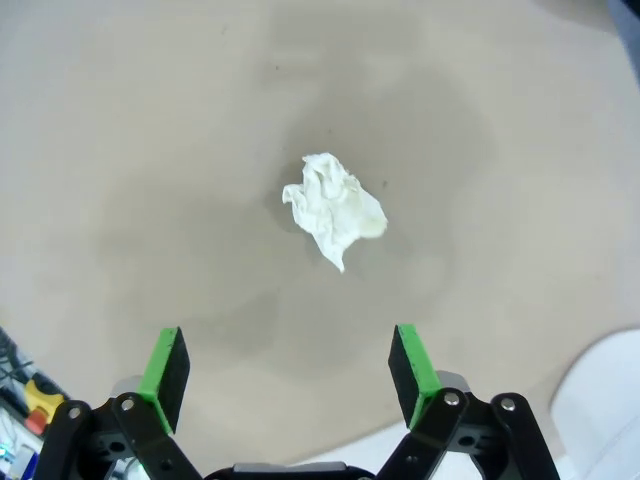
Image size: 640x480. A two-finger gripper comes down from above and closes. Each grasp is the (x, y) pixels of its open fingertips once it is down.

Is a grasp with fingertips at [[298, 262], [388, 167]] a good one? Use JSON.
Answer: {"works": true}

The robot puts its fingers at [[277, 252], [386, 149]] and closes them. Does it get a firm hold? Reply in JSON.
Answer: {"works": true}

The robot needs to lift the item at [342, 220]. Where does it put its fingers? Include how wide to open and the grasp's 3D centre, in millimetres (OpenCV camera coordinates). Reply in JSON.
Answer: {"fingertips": [[294, 241], [374, 169]], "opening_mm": 65, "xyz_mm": [8, -24, 211]}

